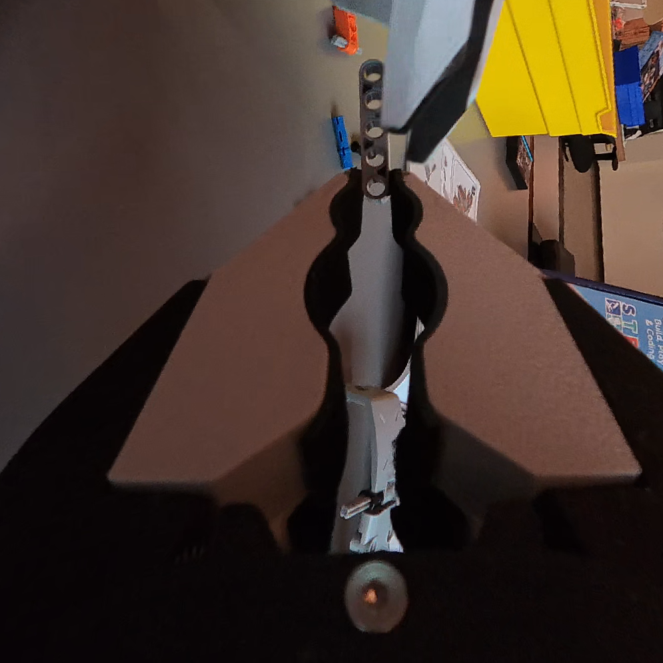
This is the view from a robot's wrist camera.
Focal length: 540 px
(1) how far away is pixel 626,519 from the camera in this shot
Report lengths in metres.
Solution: Roughly 0.06 m.
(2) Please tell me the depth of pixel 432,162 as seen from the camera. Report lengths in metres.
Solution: Roughly 0.32 m.
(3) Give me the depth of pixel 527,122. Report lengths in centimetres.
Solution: Roughly 41 cm.
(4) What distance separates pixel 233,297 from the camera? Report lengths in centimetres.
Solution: Roughly 9 cm.
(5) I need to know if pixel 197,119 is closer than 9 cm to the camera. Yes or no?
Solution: No.
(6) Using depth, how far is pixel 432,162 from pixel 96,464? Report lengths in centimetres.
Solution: Roughly 29 cm.
